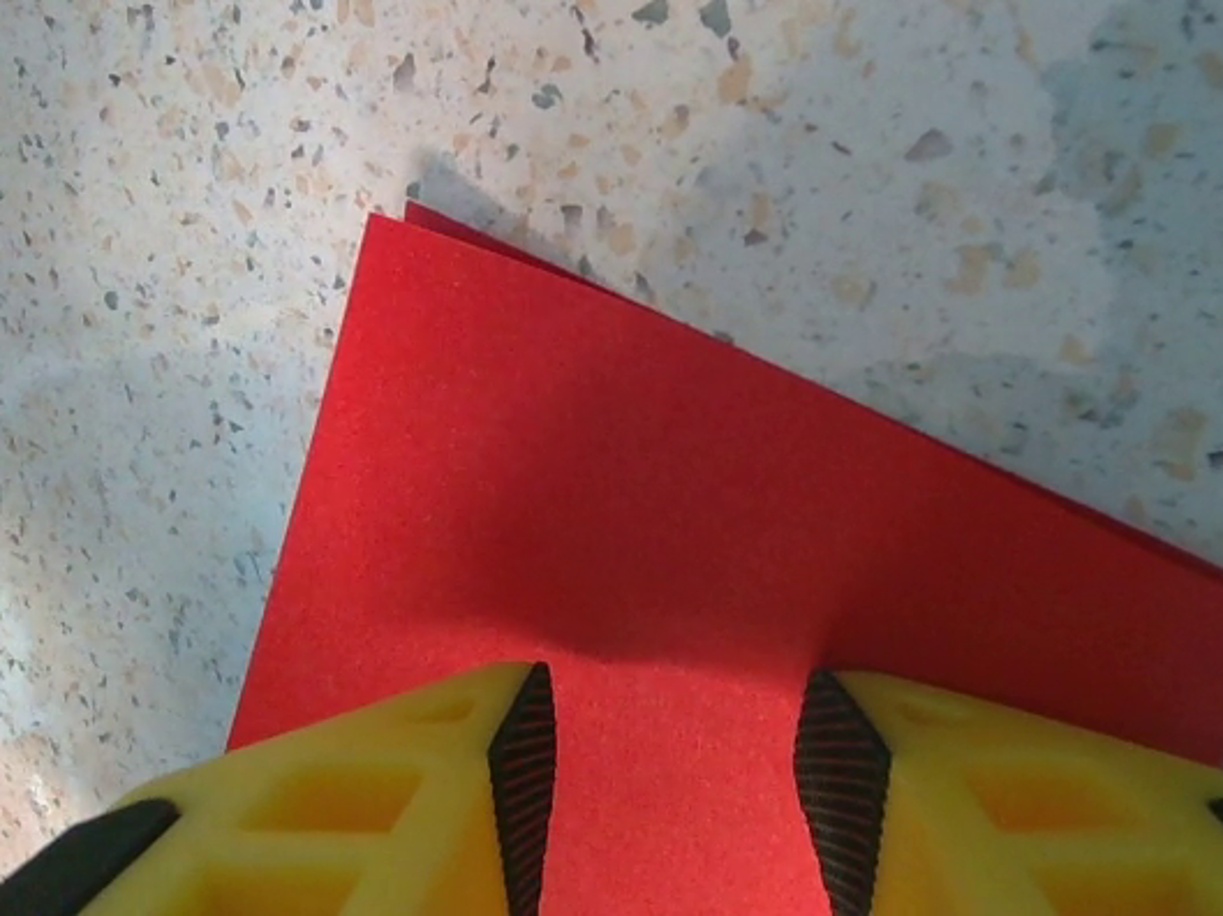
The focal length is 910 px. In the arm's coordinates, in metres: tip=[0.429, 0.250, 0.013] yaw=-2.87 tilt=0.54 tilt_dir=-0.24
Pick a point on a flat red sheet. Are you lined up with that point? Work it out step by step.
Flat red sheet: pixel (717, 477)
Where the gripper would land: (707, 684)
Error right in the image ≈ 0.002 m
Error up in the image ≈ 0.023 m
Image right, in the arm's axes = (cos(yaw), sin(yaw)) = (cos(-2.87), sin(-2.87)) = (-0.963, -0.268)
Image up, in the arm's axes = (-sin(yaw), cos(yaw)) = (0.268, -0.963)
Move = error right × image right + error up × image up = 0.002 × (-0.963, -0.268) + 0.023 × (0.268, -0.963) = (0.004, -0.023) m
New position = tip + move = (0.429, 0.250) + (0.004, -0.023) = (0.433, 0.227) m
Distance to move = √(0.004² + (-0.023)²) = 0.023 m
Lined up (within 0.02 m)? 0.023 ≥ 0.02, so no
